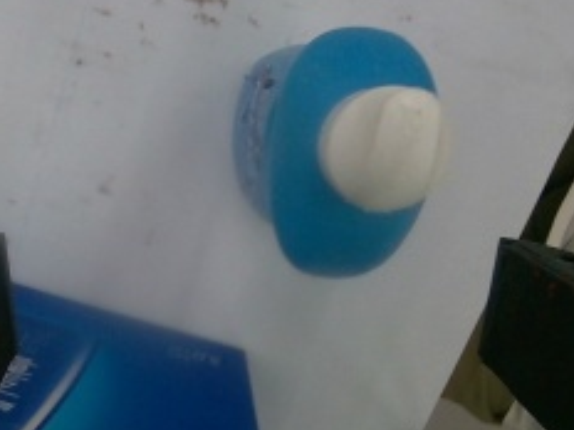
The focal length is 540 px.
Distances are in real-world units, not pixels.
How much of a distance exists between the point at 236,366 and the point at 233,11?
209 mm

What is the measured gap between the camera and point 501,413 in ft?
1.68

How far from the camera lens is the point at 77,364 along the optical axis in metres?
0.26

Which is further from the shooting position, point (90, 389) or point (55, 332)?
point (55, 332)

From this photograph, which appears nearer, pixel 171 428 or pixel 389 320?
pixel 171 428

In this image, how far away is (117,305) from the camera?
330mm

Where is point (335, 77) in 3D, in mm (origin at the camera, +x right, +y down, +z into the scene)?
(13, -40, 161)

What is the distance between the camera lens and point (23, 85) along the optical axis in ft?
0.97

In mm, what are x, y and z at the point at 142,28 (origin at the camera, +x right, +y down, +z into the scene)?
(-83, -108, 302)

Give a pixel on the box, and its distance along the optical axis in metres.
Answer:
(77, 396), 0.229 metres

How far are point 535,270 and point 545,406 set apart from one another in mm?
21

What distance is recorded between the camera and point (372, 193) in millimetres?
146

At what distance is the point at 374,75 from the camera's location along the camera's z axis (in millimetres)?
160

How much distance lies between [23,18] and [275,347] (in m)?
0.25

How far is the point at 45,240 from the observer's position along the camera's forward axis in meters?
0.31

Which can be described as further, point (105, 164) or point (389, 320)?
point (389, 320)

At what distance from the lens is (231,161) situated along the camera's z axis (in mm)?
326

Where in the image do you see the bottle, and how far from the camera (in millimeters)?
(337,154), 144 millimeters

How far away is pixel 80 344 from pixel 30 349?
30mm
